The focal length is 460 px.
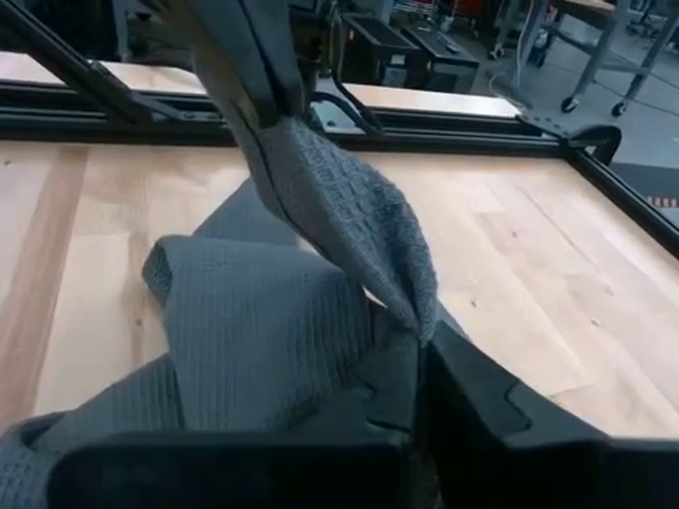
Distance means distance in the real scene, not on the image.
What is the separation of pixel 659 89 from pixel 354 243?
207.92 inches

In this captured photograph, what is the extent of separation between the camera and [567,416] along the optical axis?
61mm

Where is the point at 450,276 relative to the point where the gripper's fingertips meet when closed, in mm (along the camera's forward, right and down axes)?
(246, 67, -2)

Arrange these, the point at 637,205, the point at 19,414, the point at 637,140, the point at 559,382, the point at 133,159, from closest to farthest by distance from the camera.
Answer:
the point at 19,414 → the point at 559,382 → the point at 133,159 → the point at 637,205 → the point at 637,140

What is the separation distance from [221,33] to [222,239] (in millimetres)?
211

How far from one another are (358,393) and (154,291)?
248mm

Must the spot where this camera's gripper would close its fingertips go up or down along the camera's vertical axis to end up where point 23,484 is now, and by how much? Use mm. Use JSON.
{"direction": "down", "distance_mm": 70}

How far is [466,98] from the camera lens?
2.170 ft

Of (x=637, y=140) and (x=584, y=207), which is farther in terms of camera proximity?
(x=637, y=140)

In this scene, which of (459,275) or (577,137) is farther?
(577,137)

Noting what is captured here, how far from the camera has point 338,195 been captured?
0.109m

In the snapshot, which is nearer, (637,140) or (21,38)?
(21,38)

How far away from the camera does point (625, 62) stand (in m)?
3.180

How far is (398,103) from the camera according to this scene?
23.33 inches

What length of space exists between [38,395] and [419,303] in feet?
0.723

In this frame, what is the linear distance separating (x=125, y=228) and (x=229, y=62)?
278mm

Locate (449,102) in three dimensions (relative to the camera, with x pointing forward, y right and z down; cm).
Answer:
(63.3, 15.5, -21.4)

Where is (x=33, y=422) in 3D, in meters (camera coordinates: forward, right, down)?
(0.221, -0.140, 0.077)

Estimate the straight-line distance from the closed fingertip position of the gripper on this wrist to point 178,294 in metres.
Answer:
0.171

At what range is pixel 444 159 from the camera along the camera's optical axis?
50.2 centimetres

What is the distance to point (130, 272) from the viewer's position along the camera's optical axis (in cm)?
30.6

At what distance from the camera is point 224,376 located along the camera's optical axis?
0.635 ft

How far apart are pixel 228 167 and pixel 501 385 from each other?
1.247 ft

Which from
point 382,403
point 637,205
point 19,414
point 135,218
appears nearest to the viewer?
point 382,403

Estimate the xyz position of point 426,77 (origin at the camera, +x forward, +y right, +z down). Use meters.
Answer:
(1.974, 0.382, -0.775)

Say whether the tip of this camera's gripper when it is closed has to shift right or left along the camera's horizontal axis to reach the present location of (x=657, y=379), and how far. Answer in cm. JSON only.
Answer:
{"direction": "right", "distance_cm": 20.7}

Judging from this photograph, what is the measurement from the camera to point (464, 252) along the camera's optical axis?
0.380m
